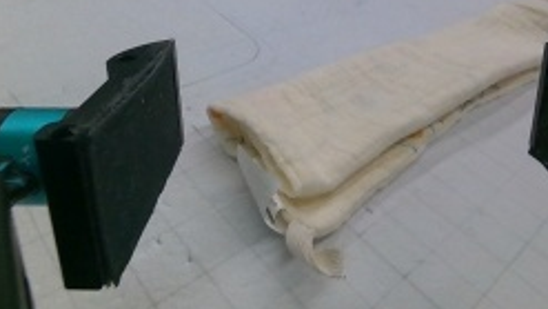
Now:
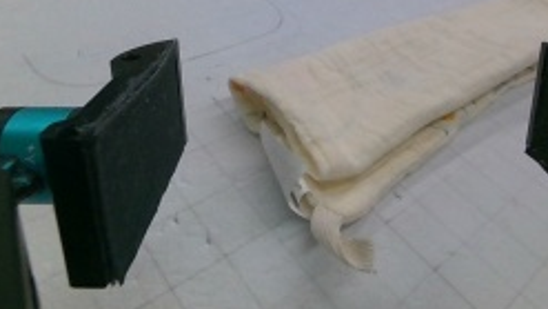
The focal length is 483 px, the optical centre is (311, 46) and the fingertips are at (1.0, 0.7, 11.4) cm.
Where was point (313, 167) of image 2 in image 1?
[287, 185]
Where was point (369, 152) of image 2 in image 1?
[340, 169]
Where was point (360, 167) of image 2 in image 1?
[332, 184]
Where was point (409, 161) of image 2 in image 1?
[379, 177]
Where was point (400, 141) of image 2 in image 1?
[370, 158]
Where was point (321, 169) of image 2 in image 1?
[294, 186]
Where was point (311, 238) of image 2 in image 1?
[287, 252]
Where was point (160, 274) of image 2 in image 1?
[144, 292]
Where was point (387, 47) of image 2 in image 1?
[358, 72]
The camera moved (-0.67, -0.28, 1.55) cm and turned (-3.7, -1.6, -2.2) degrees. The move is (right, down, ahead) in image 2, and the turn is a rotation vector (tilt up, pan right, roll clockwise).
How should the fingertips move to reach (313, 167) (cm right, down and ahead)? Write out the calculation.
Match in image 1: (287, 185)
Lens distortion: small
Without the rotation = (287, 185) rotated by (3.7, 1.6, 2.2) degrees = (296, 151)
Shift in x = 296 - 313 = -17 px
Pixels from centre = 296 - 311 = -15 px
Depth = (focal length · move right - pixels from centre · move ahead) / shift = (483 · (-0.67) - (-15) · 1.55) / (-17) = (-323.61 - (-23.25)) / (-17) = -300.36 / (-17) = 17.7 cm
Right of the camera = (x - centre x) · depth / focal length = (313 - 311) · 17.7 / 483 = 0.1 cm
Down from the camera = (y - centre y) · depth / focal length = (167 - 46) · 17.7 / 483 = 4.4 cm
From the fingertips = (right, down, depth) - fingertips = (0.1, 4.4, 17.7) - (1.0, 0.7, 11.4) = (-0.9, 3.7, 6.3) cm
Between the fingers? no
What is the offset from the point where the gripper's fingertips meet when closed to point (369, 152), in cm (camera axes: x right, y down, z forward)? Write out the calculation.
Match in image 1: (340, 169)
Lens distortion: small
Without the rotation = (340, 169) rotated by (3.7, 1.6, 2.2) degrees = (349, 138)
Shift in x = 349 - 369 = -20 px
Pixels from centre = 349 - 311 = 38 px
Depth = (focal length · move right - pixels from centre · move ahead) / shift = (483 · (-0.67) - 38 · 1.55) / (-20) = (-323.61 - 58.9) / (-20) = -382.51 / (-20) = 19.1 cm
Right of the camera = (x - centre x) · depth / focal length = (369 - 311) · 19.1 / 483 = 2.3 cm
Down from the camera = (y - centre y) · depth / focal length = (152 - 46) · 19.1 / 483 = 4.2 cm
From the fingertips = (right, down, depth) - fingertips = (2.3, 4.2, 19.1) - (1.0, 0.7, 11.4) = (1.3, 3.5, 7.7) cm
Between the fingers? no
